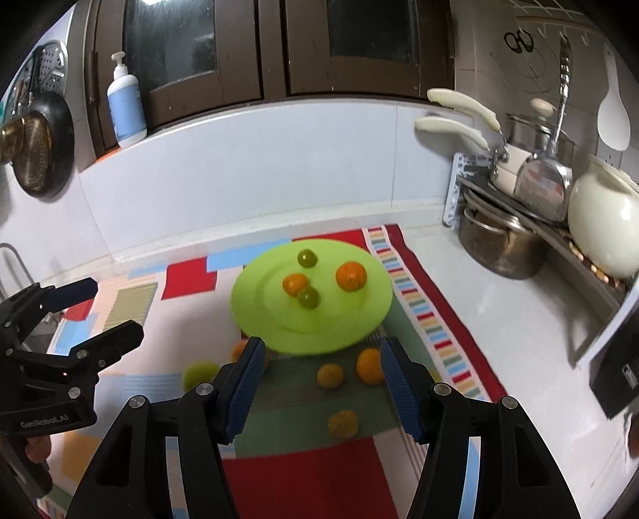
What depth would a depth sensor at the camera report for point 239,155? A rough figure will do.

Roughly 13 inches.

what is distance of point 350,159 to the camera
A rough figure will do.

Point 350,159 sits about 15 inches away.

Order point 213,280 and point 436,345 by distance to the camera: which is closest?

Point 436,345, it seems.

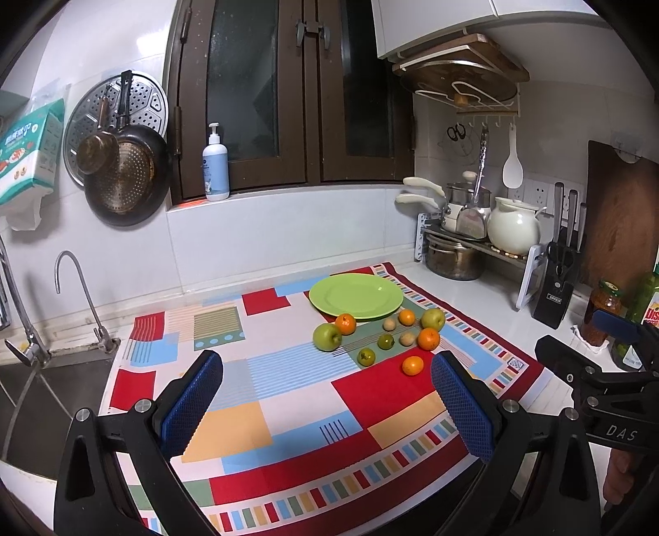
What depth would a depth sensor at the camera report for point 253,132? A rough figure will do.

Roughly 22 inches.

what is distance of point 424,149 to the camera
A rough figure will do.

Point 424,149 sits about 29 inches away.

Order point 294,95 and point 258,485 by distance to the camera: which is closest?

Point 258,485, it seems.

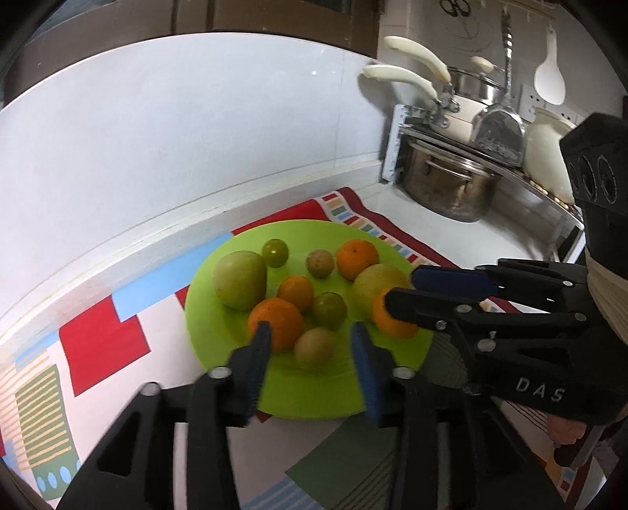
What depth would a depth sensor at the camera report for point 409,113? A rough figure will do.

Roughly 14 inches.

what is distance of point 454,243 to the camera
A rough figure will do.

Point 454,243 sits about 13 inches away.

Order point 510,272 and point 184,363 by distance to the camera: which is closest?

Point 510,272, it seems.

